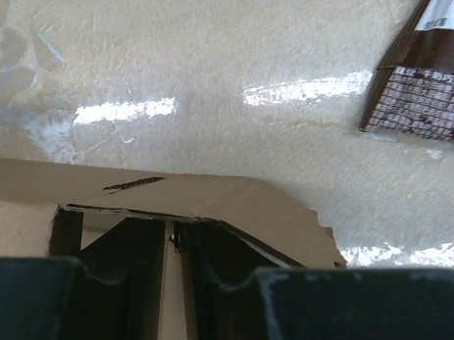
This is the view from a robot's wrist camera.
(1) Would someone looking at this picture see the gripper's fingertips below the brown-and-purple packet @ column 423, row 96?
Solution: yes
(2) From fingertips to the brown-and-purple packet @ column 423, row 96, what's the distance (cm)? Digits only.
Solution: 9.0
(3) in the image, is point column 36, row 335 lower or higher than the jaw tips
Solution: lower
